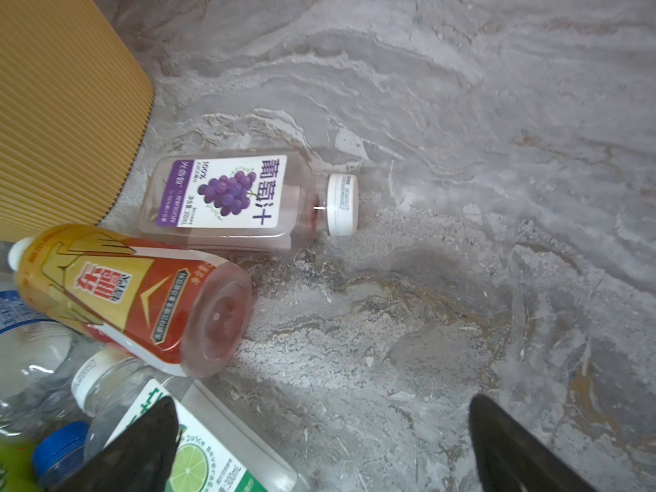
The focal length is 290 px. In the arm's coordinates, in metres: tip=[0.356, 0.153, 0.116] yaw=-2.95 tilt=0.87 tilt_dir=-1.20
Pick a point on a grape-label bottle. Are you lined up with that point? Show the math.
Grape-label bottle: at (231, 196)
Spot straight below the gripper: (353, 390)
Error right in the picture ~ -0.075 m
Error up in the picture ~ 0.117 m
Picture right, in the arm's axes = (cos(yaw), sin(yaw)) = (cos(-2.95), sin(-2.95)) = (-0.982, -0.190)
Picture up, in the arm's axes = (-sin(yaw), cos(yaw)) = (0.190, -0.982)
Move = error right * picture right + error up * picture up = -0.075 * (-0.982, -0.190) + 0.117 * (0.190, -0.982) = (0.096, -0.101) m
New position = tip + move = (0.356, 0.153) + (0.096, -0.101) = (0.452, 0.052) m
Length of the move = sqrt(0.096**2 + (-0.101)**2) = 0.139 m
Lined up (within 0.02 m)? 0.139 >= 0.02, so no
